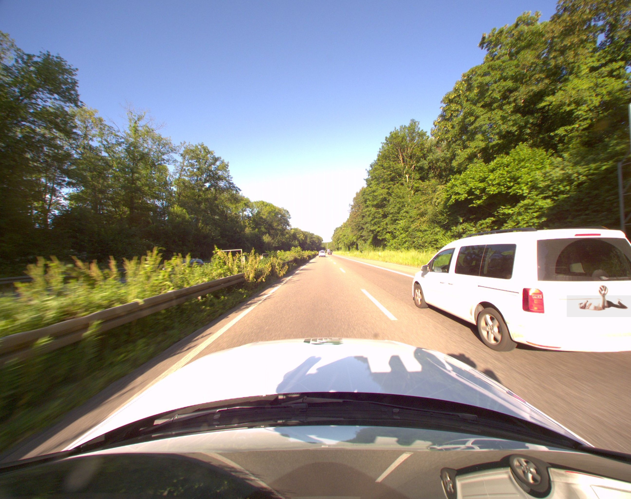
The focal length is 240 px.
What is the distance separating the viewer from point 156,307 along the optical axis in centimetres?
439

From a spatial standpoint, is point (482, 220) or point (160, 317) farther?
point (482, 220)

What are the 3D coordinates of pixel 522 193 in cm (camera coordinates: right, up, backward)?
(1206, 322, -1407)

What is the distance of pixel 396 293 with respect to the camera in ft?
27.6

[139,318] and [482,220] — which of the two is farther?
[482,220]

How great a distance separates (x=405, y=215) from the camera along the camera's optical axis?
1348 inches

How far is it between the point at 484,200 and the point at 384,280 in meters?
10.7

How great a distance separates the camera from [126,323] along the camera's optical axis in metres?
3.66

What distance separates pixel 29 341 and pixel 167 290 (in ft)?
8.57

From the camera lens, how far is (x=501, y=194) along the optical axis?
16.4m

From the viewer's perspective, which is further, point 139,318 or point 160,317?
point 160,317

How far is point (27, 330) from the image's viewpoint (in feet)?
8.36

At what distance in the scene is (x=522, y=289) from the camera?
3057mm

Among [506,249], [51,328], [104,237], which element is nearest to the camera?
[51,328]

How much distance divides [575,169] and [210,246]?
43.7m

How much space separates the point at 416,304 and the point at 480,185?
14.1 m

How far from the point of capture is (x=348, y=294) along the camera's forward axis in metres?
8.68

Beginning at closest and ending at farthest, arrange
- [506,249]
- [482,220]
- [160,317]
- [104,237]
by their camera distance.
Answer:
1. [506,249]
2. [160,317]
3. [482,220]
4. [104,237]

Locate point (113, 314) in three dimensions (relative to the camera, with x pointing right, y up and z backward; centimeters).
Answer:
(-298, -95, -341)

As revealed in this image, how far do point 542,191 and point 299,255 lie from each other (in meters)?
22.3

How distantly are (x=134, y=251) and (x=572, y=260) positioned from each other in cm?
3122

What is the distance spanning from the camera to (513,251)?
3323 mm

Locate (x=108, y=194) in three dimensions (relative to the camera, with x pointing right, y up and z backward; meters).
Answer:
(-30.52, 7.66, -34.07)
